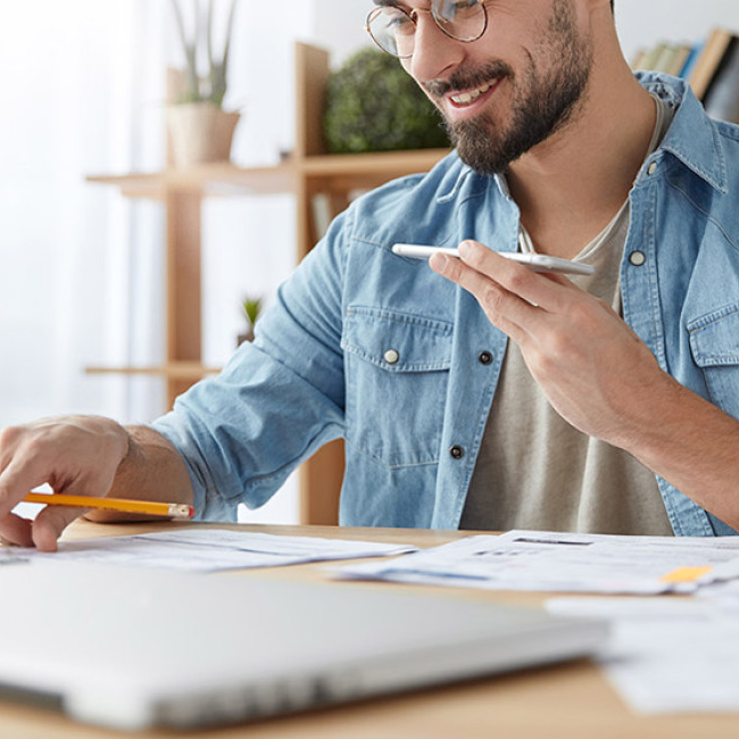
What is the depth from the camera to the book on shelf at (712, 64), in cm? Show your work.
Opposite edges: (728, 30), (694, 95)
Actual size parallel to the image plane ≈ 15.0 cm
Apparent size = sqrt((728 - 694)^2 + (95 - 30)^2) = 73 px
Focal length ≈ 1190 px
Depth = focal length * actual size / apparent size = 1190 * 15.0 / 73 = 244.5 cm
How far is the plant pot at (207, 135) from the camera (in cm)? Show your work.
Opposite edges: (165, 117), (240, 117)
Actual size parallel to the image plane ≈ 17.8 cm
Apparent size = 240 - 165 = 75 px
Depth = focal length * actual size / apparent size = 1190 * 17.8 / 75 = 282.4 cm
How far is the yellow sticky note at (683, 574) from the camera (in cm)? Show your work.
Opposite edges: (661, 578), (710, 572)
Actual size parallel to the image plane ≈ 2.7 cm
Apparent size = sqrt((710 - 661)^2 + (578 - 572)^2) = 49 px
Depth = focal length * actual size / apparent size = 1190 * 2.7 / 49 = 65.6 cm
